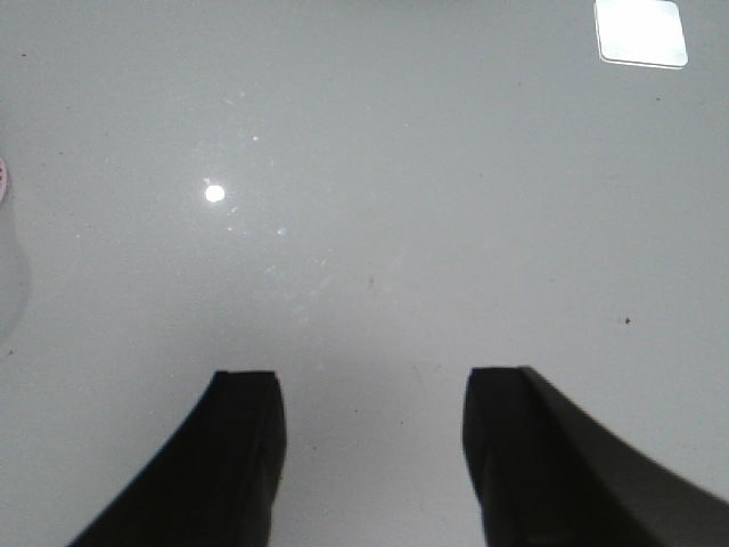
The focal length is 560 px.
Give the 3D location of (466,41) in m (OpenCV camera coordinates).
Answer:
(0.078, -0.162, 0.418)

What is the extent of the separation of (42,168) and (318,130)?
0.576 ft

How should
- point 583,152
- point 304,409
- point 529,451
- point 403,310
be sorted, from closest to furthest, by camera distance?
point 529,451 → point 304,409 → point 403,310 → point 583,152

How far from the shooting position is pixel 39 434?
0.291m

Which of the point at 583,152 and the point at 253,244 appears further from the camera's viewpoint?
the point at 583,152

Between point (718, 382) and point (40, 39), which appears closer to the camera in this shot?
point (718, 382)

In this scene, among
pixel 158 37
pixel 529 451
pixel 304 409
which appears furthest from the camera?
pixel 158 37

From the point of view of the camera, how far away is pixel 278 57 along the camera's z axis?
1.325 feet

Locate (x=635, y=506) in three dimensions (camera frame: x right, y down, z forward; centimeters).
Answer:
(3.3, 3.0, 6.8)

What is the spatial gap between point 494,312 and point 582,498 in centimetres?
25.7

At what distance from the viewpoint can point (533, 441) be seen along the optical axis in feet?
0.291

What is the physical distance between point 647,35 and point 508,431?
435 mm

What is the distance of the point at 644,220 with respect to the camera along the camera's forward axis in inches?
14.13

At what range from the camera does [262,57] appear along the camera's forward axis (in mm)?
403

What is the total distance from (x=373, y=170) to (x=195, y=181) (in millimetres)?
114

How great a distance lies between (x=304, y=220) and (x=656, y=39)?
304 mm

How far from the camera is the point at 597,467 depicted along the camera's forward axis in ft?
0.249

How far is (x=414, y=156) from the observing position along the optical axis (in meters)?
0.372

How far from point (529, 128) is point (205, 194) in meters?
0.221

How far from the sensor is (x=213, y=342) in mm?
314

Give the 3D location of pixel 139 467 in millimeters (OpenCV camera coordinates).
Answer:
(-112, 105, 287)

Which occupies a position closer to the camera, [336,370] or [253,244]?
[336,370]

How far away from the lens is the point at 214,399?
3.94 inches
